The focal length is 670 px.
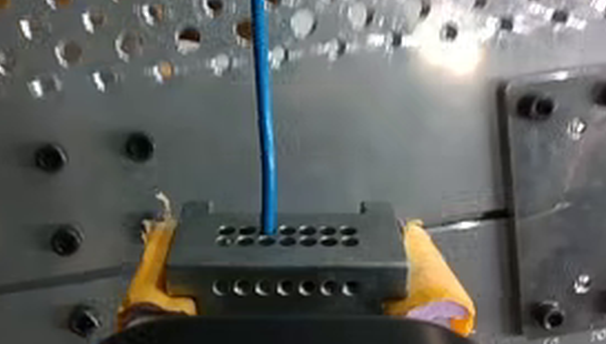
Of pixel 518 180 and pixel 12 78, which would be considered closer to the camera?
pixel 12 78

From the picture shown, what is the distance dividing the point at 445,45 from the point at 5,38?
150mm

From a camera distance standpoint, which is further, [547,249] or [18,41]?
[547,249]

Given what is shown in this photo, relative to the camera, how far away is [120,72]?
0.224 meters

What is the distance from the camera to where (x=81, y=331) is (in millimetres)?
238

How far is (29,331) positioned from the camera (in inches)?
9.36

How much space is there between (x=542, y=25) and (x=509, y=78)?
2.2cm

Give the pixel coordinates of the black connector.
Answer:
[287, 260]

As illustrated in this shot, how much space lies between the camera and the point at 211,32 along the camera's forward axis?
0.225m

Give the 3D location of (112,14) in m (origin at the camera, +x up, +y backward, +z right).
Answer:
(0.053, -0.220, -0.064)

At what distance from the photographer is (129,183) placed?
23.2 cm

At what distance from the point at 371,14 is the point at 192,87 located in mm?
67

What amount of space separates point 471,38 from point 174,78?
105 millimetres

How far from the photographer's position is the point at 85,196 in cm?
23.1

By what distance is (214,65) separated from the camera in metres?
0.228

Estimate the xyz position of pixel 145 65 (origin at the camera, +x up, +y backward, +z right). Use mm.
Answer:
(36, -225, -54)

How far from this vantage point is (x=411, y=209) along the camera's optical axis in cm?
24.8

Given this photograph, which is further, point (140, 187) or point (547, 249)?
point (547, 249)
